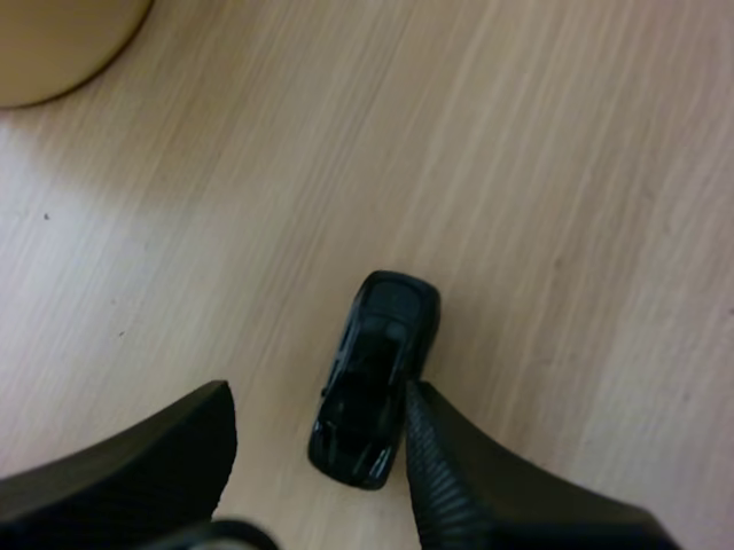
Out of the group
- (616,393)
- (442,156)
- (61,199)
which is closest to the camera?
(616,393)

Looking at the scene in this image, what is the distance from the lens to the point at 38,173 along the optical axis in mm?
192

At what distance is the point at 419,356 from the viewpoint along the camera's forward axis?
0.135 m

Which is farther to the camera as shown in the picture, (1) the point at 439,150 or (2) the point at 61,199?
(2) the point at 61,199

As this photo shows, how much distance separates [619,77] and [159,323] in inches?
7.50

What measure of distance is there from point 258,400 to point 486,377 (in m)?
0.080

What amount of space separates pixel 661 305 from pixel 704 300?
0.013m

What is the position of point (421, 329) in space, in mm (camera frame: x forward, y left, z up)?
(134, -15, -15)

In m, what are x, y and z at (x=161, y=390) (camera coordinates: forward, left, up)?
(0.166, 0.078, -0.042)

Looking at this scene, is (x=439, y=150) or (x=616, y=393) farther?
(x=439, y=150)

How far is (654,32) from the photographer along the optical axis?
0.506 ft

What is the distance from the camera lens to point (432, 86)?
0.166 m

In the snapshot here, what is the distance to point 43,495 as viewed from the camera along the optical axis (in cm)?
6.4

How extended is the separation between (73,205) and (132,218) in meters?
0.030

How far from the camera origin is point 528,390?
143 millimetres

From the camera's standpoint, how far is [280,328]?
0.161m

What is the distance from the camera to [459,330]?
0.150 m
